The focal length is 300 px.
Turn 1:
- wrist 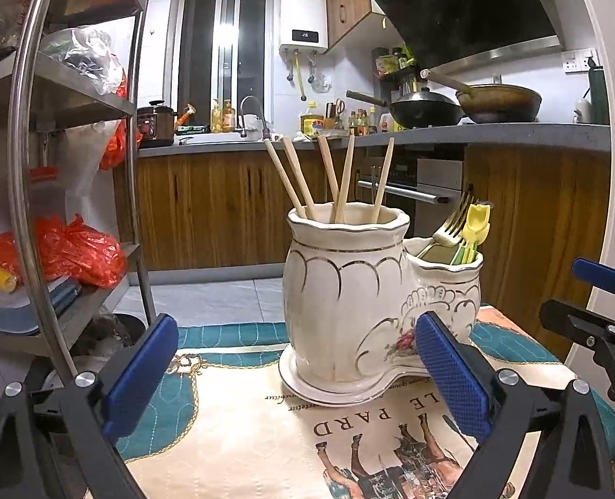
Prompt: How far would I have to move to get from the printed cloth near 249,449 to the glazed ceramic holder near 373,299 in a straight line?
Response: ~13.7 cm

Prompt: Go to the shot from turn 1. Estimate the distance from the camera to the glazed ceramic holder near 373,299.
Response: ~17.8 cm

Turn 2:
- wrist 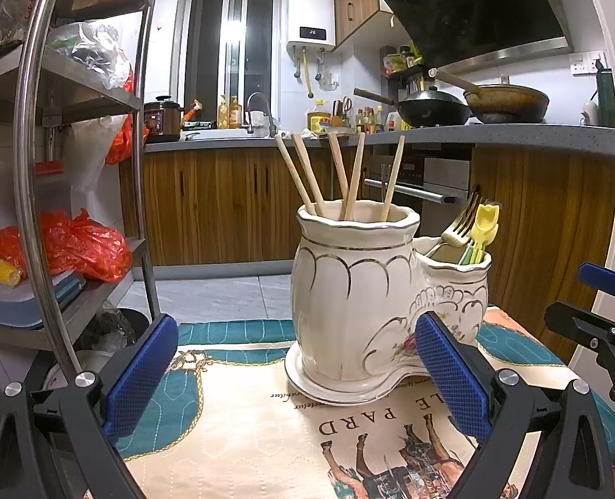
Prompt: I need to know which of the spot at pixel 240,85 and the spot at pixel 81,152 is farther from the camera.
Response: the spot at pixel 240,85

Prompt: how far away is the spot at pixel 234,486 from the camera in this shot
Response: ~13.9 cm

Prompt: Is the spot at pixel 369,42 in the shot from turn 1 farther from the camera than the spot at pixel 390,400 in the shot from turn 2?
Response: yes

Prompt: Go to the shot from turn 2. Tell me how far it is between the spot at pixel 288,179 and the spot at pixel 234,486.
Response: ~155.3 cm

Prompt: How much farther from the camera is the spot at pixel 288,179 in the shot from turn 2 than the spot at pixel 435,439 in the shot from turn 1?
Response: 142.0 cm

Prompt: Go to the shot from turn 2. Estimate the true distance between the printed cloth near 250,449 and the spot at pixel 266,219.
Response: ~150.8 cm

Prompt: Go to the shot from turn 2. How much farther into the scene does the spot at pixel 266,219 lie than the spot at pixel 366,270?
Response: ~146.1 cm

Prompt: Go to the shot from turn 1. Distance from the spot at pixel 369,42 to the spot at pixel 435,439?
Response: ~208.7 cm

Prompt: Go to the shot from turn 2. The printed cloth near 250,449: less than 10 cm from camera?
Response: no

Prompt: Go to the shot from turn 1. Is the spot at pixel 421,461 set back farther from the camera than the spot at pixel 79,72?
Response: no

